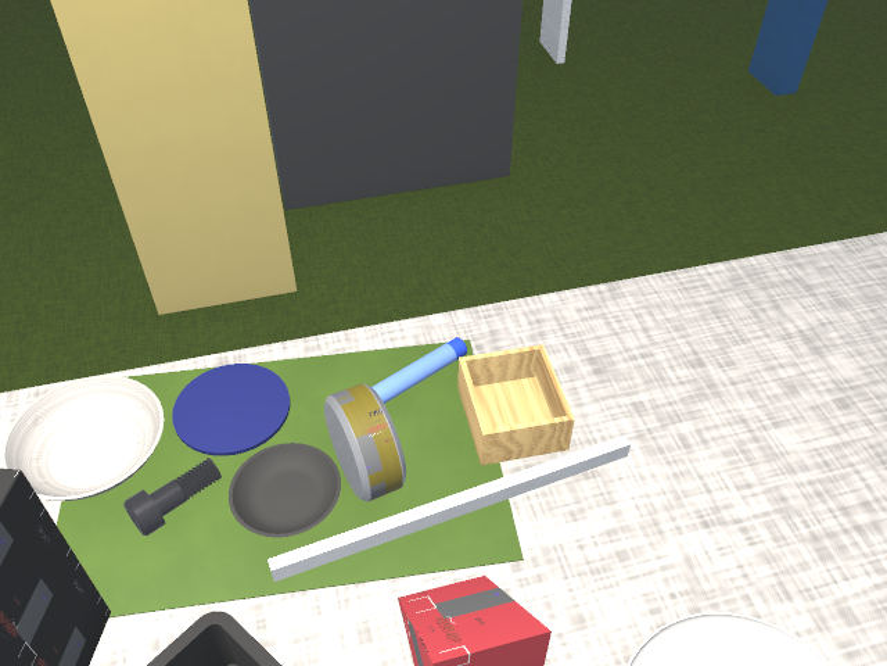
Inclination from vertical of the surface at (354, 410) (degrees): 89°
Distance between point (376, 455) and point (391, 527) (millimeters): 59 millimetres
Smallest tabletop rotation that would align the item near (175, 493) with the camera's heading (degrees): 47°
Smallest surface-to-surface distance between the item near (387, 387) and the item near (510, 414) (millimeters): 23 millimetres
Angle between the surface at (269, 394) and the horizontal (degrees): 0°
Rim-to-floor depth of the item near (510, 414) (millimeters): 35 millimetres
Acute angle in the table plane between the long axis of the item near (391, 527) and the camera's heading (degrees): 68°
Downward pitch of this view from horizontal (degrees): 45°
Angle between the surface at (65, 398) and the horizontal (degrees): 55°
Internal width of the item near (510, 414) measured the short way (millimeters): 65 millimetres
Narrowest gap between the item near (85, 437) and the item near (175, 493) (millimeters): 14 millimetres
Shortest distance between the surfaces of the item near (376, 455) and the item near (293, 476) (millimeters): 5 millimetres
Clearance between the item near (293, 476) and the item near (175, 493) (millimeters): 10 millimetres
